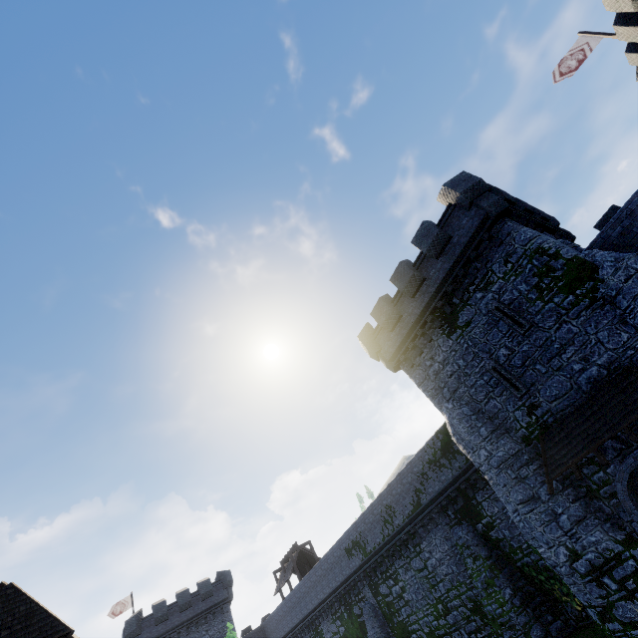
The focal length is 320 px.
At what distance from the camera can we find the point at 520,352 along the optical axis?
14.3 meters

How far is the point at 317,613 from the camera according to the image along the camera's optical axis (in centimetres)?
3144

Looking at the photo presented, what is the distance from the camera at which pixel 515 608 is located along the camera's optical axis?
16.2m

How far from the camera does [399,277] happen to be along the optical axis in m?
18.5

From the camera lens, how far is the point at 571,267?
12836 millimetres

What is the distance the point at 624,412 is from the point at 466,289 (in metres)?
7.72

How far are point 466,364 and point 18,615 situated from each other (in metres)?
21.8

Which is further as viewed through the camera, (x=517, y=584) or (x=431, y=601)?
(x=431, y=601)

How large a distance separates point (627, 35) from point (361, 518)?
111 feet

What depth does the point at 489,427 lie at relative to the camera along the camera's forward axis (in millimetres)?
15234

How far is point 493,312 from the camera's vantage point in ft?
49.7

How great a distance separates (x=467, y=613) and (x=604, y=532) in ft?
42.8

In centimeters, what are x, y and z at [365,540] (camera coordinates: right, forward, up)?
(376, 2588, -1799)

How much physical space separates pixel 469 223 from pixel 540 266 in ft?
12.5

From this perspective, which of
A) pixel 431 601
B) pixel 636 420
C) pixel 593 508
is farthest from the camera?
pixel 431 601

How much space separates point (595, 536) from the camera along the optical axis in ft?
38.5

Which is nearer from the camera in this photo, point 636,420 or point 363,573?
point 636,420

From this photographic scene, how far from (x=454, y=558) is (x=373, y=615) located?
10.7 m

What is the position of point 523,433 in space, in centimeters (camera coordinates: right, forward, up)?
(916, 1427, -510)

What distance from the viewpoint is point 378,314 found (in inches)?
778

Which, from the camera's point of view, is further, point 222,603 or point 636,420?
point 222,603

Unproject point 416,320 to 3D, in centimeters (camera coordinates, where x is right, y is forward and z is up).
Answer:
(553, 1814, -9)

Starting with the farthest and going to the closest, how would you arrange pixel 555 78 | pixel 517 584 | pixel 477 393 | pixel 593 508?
pixel 555 78 → pixel 517 584 → pixel 477 393 → pixel 593 508
